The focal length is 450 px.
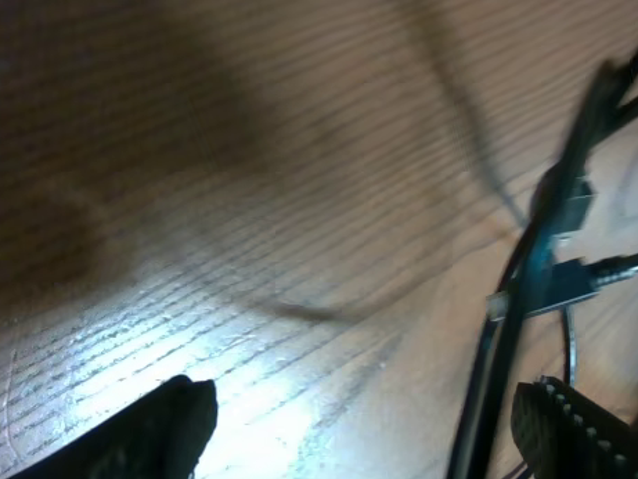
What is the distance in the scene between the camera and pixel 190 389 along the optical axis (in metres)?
0.096

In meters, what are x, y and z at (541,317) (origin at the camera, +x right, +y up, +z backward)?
(0.116, -0.041, -0.221)

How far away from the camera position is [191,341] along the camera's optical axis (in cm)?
13.8

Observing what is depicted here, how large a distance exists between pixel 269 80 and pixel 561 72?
14.5 centimetres

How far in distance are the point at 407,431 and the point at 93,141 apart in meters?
0.158

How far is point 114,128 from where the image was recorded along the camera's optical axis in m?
0.120

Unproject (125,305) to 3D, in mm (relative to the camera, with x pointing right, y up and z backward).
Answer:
(-52, -18, -128)

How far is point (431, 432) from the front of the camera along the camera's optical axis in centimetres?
19.5

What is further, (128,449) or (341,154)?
(341,154)

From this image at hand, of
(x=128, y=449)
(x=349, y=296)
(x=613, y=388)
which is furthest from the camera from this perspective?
(x=613, y=388)

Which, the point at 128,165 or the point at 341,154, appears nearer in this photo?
the point at 128,165

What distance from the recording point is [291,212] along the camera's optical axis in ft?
0.481

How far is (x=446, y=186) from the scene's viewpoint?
176 millimetres

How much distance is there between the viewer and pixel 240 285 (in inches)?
5.61

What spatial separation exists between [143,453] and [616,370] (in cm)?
29.9

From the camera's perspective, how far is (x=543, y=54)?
190 mm

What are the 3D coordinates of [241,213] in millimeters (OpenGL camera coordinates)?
(-23, 8, -139)

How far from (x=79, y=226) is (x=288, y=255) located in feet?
0.192

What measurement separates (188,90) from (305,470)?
135 millimetres

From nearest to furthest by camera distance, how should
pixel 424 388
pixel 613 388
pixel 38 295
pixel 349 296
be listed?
pixel 38 295, pixel 349 296, pixel 424 388, pixel 613 388

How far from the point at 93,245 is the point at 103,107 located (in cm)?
3.5

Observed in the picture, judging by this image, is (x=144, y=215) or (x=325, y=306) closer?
(x=144, y=215)

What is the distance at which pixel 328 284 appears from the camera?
6.20 inches
